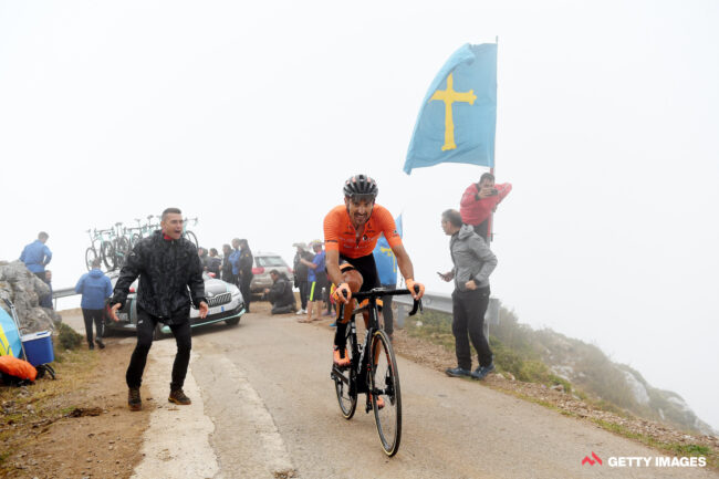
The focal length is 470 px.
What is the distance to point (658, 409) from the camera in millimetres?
10266

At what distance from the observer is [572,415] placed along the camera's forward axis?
524 centimetres

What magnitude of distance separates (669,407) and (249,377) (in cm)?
973

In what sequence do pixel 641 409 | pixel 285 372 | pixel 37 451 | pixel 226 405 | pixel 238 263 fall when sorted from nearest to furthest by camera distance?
1. pixel 37 451
2. pixel 226 405
3. pixel 285 372
4. pixel 641 409
5. pixel 238 263

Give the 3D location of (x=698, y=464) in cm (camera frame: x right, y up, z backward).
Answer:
(283, -187, -394)

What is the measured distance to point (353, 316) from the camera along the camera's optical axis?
4.42 metres

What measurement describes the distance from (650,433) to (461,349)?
2.50 m

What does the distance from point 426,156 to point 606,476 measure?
6.07 m

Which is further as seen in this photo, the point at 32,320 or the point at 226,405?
the point at 32,320

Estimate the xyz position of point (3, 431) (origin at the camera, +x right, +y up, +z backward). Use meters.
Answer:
(-3.49, -1.89, -4.63)

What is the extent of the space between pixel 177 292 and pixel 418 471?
3350mm

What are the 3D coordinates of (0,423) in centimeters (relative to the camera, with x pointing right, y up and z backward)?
(-380, -194, -500)

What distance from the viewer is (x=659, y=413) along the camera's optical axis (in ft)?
32.9

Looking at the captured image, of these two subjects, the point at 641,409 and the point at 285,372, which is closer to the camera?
the point at 285,372

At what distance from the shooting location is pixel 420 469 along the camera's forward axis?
352 centimetres

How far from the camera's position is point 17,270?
11164 mm

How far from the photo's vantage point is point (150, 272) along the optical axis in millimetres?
5258

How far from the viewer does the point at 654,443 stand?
4.44 m

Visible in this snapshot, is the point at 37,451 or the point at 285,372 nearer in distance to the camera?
the point at 37,451

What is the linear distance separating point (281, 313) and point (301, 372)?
8.14 meters

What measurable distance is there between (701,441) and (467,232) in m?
3.42

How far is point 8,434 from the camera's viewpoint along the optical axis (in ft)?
14.9

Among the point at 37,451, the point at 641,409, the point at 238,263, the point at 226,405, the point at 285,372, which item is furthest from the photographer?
the point at 238,263
